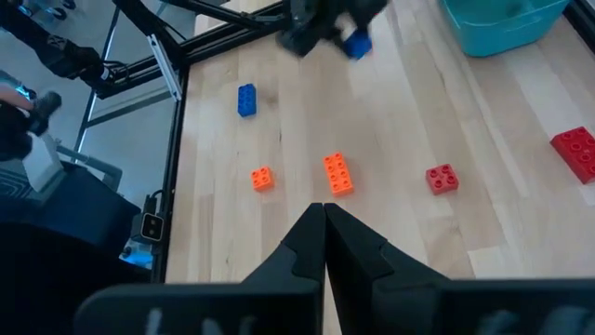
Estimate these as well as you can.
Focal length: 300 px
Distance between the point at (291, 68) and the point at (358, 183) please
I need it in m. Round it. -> 0.30 m
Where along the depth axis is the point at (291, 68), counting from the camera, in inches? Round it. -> 25 in
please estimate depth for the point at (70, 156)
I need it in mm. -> 1153 mm
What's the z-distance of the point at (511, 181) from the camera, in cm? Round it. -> 39 cm
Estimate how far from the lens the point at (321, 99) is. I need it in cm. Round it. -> 56 cm
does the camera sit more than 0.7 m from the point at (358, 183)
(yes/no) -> no
